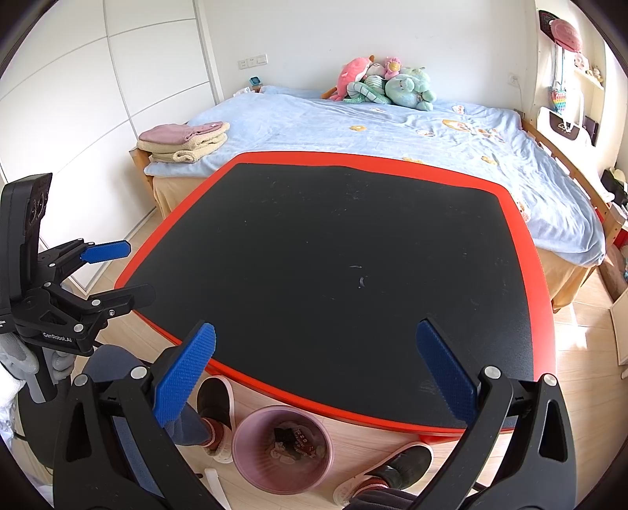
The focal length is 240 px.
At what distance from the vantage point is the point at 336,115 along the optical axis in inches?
40.12

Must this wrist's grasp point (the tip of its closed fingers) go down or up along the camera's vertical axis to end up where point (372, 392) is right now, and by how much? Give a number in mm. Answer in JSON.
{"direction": "down", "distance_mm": 102}

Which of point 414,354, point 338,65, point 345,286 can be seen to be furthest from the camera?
point 338,65

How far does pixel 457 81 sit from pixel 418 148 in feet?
3.128

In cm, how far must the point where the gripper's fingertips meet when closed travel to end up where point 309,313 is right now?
15.5

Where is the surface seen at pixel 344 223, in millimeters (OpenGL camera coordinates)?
(48, 49, -382)

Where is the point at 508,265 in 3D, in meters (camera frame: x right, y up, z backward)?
(0.299, -0.018, -0.283)

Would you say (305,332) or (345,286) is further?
(345,286)

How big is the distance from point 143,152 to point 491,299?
128.4 cm

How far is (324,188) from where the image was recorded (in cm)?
45.7

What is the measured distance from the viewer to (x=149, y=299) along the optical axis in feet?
0.474

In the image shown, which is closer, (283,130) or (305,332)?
(305,332)

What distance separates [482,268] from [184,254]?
47.5 centimetres

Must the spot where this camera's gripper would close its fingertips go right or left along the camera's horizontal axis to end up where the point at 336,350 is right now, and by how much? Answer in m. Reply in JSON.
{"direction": "right", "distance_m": 0.023}

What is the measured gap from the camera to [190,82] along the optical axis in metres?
1.311

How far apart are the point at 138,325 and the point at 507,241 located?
1.252 m

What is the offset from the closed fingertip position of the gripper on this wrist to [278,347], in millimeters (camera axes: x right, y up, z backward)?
(-40, -68, -125)

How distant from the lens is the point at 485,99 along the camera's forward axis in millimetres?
995

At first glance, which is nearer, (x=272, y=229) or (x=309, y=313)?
(x=309, y=313)

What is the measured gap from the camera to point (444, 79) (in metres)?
1.039

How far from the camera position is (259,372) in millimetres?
234

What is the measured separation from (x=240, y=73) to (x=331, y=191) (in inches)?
68.71

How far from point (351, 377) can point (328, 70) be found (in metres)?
1.718

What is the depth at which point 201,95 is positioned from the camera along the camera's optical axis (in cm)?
147.1

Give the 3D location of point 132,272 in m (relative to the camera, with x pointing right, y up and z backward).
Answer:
(-0.341, -0.035, -0.362)

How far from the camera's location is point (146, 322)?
11.62 inches

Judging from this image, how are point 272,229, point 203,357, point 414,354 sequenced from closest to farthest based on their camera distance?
point 203,357 < point 414,354 < point 272,229
